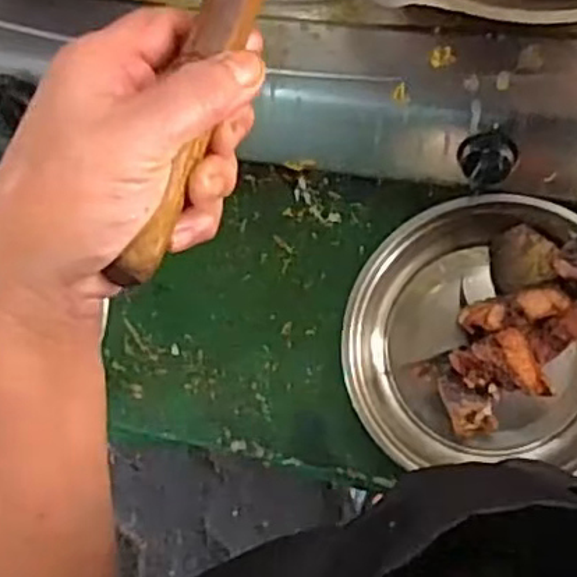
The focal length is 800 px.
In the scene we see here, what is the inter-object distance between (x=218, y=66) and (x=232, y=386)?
0.495m

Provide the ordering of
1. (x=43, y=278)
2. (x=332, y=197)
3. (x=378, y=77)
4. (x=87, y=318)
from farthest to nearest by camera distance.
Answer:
(x=332, y=197)
(x=378, y=77)
(x=87, y=318)
(x=43, y=278)

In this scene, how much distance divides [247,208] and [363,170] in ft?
0.393

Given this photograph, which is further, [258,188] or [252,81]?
[258,188]

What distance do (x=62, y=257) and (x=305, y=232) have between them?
1.624 ft

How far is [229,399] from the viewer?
74.7 centimetres

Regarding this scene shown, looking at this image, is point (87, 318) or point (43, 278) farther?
point (87, 318)

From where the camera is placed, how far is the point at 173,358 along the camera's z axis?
759mm

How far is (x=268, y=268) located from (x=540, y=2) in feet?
1.056

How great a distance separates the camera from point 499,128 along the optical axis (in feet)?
2.086

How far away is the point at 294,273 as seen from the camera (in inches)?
29.48

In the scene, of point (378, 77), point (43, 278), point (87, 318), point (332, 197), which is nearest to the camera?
point (43, 278)

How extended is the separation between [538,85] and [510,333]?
0.664ft

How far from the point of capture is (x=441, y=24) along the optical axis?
628mm

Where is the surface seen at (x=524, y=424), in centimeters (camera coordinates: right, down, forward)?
(21.5, 12.4, 71.8)

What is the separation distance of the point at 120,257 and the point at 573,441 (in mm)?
524

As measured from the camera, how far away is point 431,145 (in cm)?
67.0

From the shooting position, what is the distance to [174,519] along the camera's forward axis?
1354 mm

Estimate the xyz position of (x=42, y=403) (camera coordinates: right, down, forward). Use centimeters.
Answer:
(-8.7, 4.1, 28.7)

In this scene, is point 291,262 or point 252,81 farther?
point 291,262

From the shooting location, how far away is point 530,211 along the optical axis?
699 mm

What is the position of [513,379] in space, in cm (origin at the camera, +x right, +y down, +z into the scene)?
(18.5, 7.5, 65.1)

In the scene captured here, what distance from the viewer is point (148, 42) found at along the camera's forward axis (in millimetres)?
305
